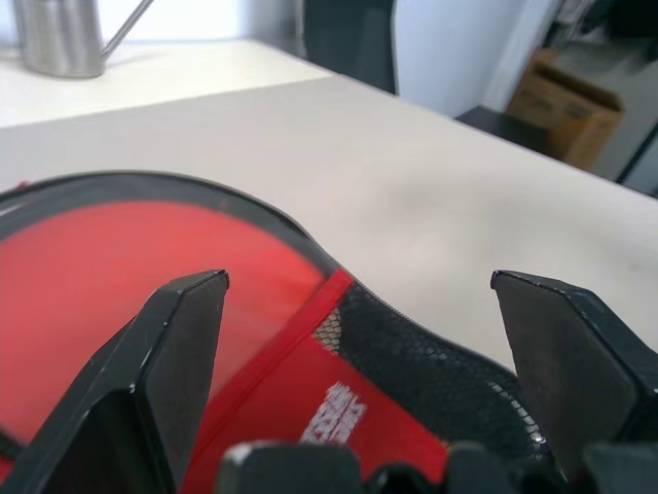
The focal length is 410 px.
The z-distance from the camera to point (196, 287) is 8.3 cm.
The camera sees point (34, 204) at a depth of 20.6 cm.
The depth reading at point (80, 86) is 40.6 cm.
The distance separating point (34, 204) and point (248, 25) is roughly 65.9 cm.
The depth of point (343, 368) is 16.2 cm.
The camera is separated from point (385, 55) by 97.3 cm.
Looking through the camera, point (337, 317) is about 18.7 cm away.
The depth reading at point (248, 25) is 73.7 cm.
